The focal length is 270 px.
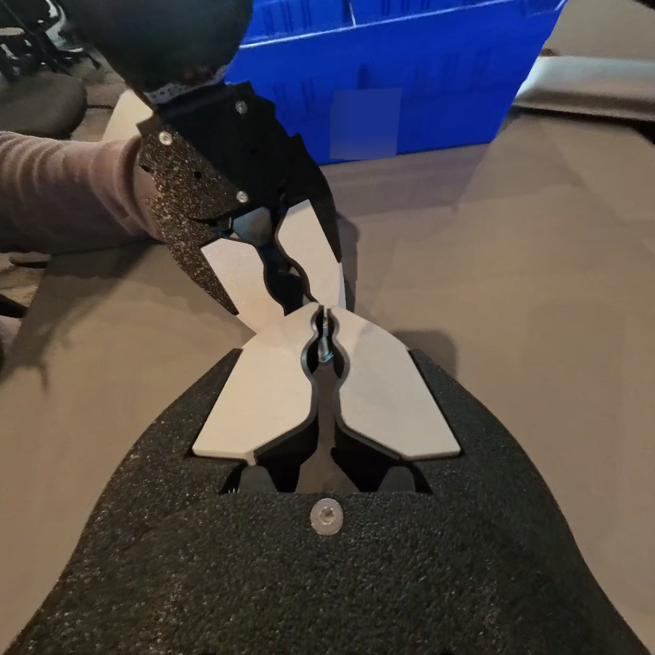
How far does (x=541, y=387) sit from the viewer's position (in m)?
0.168

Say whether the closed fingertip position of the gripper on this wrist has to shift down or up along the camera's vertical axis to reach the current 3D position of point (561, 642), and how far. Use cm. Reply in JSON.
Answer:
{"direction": "down", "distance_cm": 5.1}

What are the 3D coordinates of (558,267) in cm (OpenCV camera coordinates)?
(17.2, -4.5, 20.5)

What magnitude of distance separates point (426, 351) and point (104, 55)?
0.625 feet

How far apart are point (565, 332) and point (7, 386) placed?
403 mm

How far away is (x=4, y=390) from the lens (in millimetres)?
207

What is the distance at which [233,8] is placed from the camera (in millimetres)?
69

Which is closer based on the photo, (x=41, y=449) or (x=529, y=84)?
(x=41, y=449)

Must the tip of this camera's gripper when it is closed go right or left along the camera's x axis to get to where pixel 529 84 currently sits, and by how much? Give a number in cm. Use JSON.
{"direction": "right", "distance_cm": 21.8}

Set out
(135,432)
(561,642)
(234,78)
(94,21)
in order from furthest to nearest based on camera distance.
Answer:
(234,78) > (135,432) > (94,21) > (561,642)

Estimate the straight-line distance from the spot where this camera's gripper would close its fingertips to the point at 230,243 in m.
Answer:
0.065

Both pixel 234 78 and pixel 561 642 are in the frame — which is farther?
pixel 234 78

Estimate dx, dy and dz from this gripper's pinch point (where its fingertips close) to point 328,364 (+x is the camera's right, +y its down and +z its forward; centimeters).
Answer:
(0.2, 3.5, 4.7)

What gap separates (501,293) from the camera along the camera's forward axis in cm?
20.0

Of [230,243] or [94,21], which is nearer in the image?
[94,21]

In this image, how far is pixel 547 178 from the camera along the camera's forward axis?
9.74 inches

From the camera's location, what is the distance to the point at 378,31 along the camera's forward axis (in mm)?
194

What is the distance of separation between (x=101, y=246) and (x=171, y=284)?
0.310ft

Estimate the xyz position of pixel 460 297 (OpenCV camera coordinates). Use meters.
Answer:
(0.098, -0.022, 0.202)

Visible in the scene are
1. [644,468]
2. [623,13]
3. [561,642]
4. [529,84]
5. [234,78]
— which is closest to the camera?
[561,642]

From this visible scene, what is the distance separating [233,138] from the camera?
0.140 meters

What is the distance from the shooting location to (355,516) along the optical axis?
0.049 m

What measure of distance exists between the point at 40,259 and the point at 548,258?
0.576 meters

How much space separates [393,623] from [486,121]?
35.1cm

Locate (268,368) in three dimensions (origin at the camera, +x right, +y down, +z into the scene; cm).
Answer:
(-1.9, 1.3, 8.6)

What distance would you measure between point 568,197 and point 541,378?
0.172 metres

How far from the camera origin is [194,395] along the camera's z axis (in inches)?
3.05
